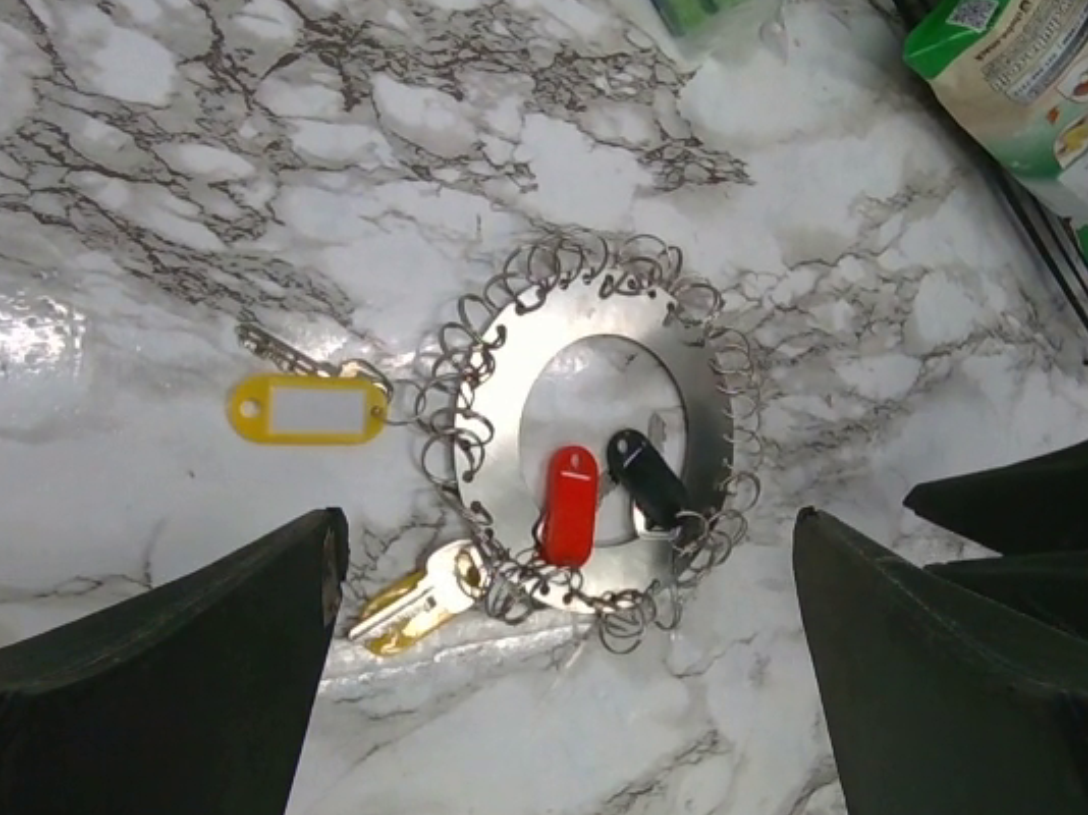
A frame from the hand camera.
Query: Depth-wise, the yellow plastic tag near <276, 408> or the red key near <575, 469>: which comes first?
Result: the yellow plastic tag
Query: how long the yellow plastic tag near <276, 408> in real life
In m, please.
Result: 0.049 m
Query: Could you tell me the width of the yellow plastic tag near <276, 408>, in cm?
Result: 2.2 cm
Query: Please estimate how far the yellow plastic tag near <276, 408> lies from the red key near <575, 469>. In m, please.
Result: 0.114 m
